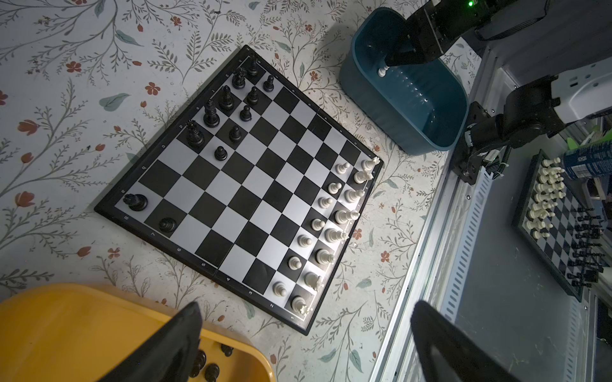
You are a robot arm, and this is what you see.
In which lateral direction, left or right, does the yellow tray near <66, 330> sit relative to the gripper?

Pretty sure it's left.

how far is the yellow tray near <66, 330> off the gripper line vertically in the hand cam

That's 0.126 m down, gripper frame.

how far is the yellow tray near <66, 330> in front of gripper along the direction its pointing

The yellow tray near <66, 330> is 0.075 m ahead.

